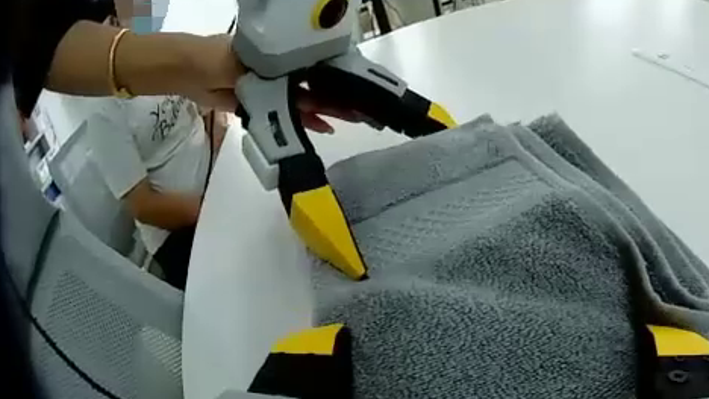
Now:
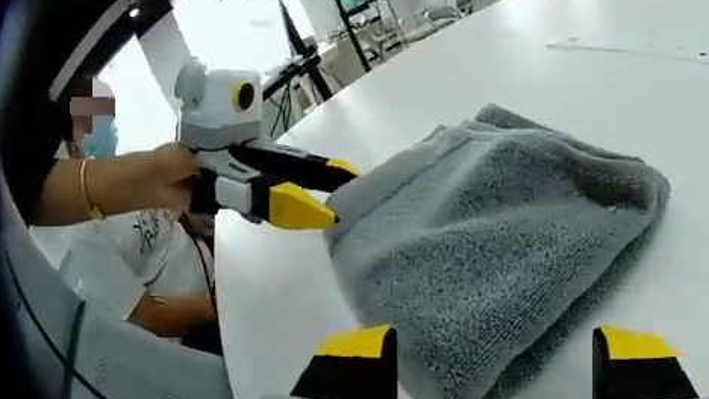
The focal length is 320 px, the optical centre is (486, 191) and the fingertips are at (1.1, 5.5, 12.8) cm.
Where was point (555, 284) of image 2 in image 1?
out of view
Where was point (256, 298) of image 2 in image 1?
[232, 254]
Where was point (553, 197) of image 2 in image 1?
[596, 304]
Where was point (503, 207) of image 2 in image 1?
[530, 287]
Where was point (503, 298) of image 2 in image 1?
out of view
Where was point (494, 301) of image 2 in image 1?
out of view
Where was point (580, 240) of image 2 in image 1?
[607, 384]
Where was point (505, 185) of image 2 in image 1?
[541, 259]
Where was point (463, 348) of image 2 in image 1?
out of view
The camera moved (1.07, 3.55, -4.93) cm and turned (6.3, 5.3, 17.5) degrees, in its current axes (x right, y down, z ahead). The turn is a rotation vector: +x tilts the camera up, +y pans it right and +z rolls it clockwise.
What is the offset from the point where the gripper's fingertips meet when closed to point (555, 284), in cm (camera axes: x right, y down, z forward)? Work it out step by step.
In image 1: out of view, so can't triangulate
Estimated depth ~ 14.0 cm
Right of the camera ~ 3.1 cm
Down from the camera ~ 4.3 cm
From the fingertips = (right, down, depth) - fingertips = (3.1, 4.3, 14.0) - (1.1, 5.5, 12.8) = (2.0, -1.2, 1.2) cm
Between the fingers? maybe
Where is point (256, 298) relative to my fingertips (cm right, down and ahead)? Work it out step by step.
In image 1: (232, 254)
Lens distortion: too large to triangulate
Estimated depth ~ 24.3 cm
Right of the camera ~ -22.7 cm
Down from the camera ~ 10.5 cm
From the fingertips = (right, down, depth) - fingertips = (-22.7, 10.5, 24.3) - (1.1, 5.5, 12.8) = (-23.8, 5.0, 11.5) cm
Between the fingers? no
